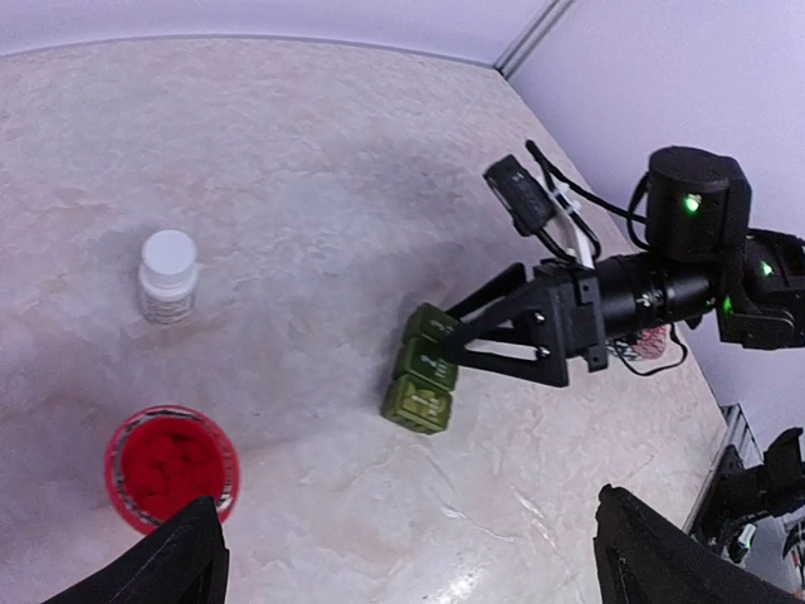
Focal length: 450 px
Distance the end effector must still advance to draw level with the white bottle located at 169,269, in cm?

12.8

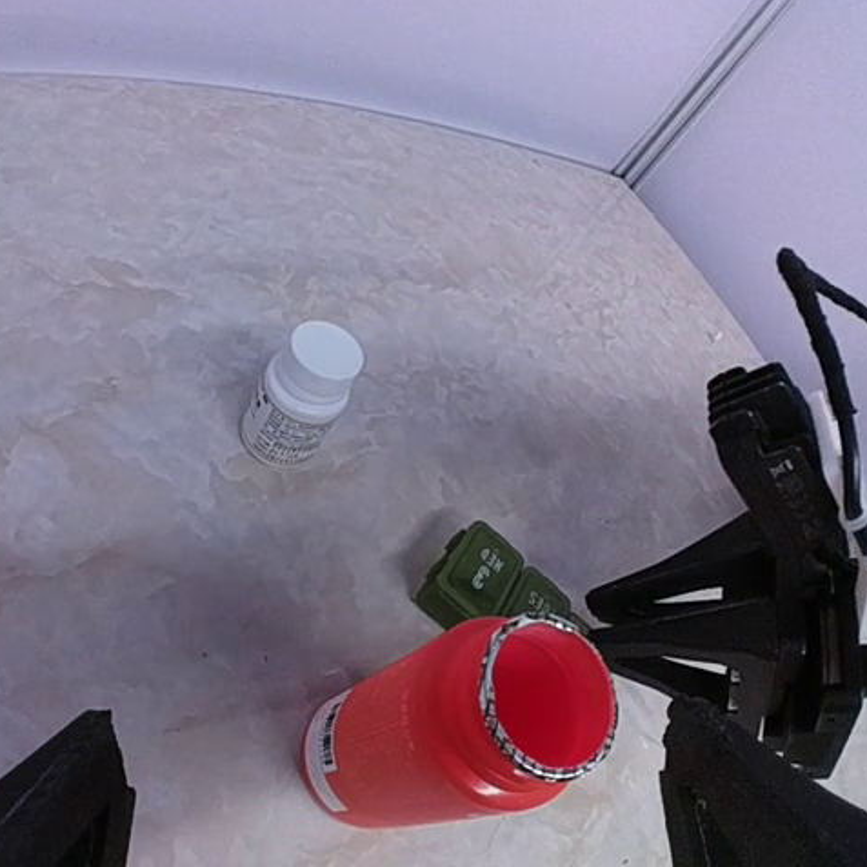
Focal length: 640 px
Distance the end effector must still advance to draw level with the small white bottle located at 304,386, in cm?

15.1

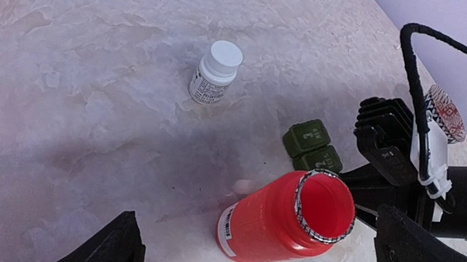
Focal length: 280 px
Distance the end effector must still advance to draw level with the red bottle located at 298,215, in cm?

2.3

